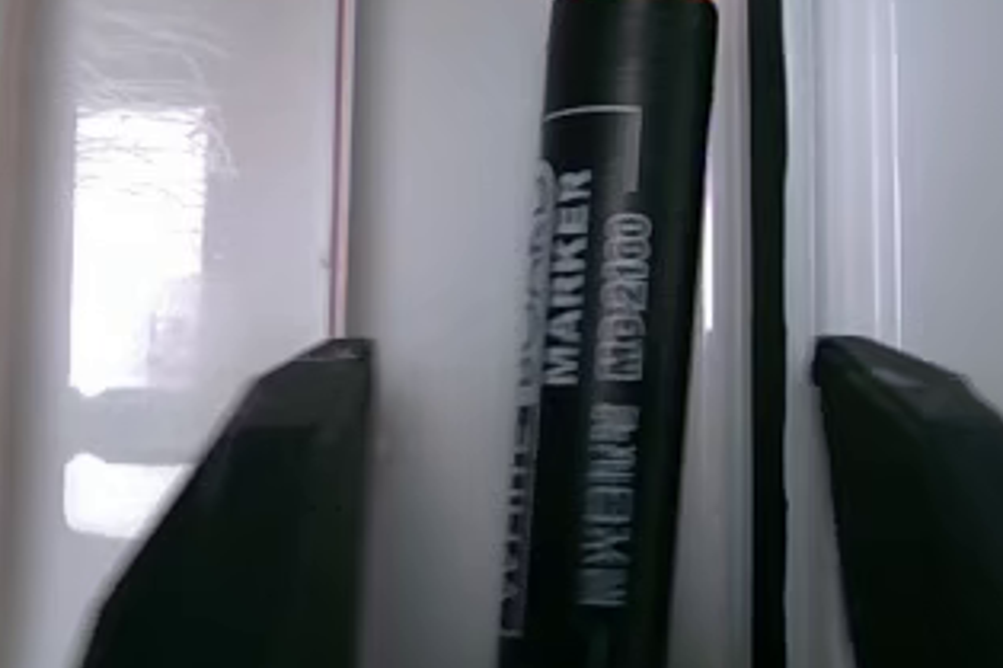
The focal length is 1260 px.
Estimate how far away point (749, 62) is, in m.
0.143
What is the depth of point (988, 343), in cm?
12.5
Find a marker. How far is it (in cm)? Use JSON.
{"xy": [630, 23], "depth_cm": 13.3}
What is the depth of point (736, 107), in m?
0.143
